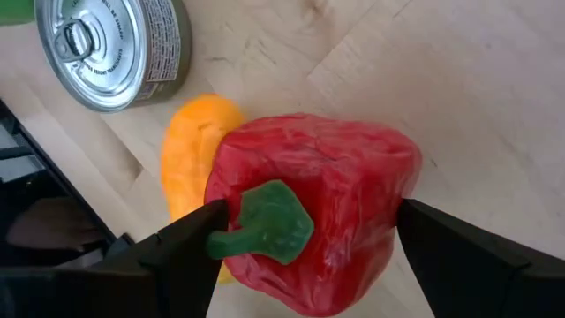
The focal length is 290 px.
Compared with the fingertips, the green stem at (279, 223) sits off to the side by 1.2 cm left.
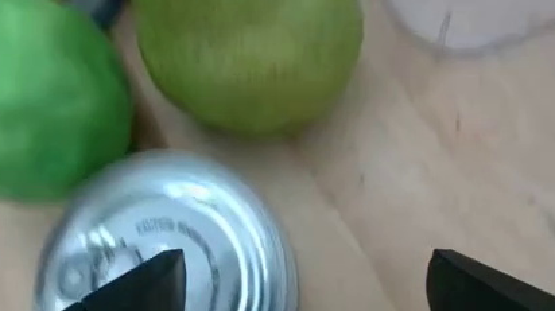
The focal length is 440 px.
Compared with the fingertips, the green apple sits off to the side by 9.1 cm left.
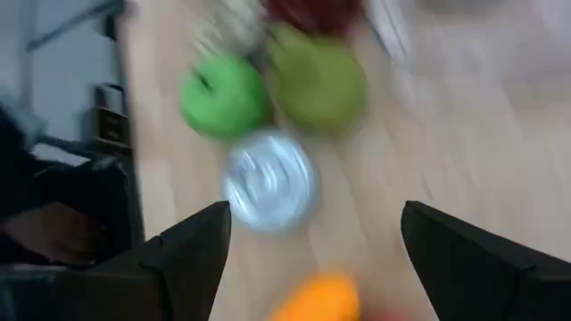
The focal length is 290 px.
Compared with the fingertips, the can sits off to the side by 2.7 cm left.
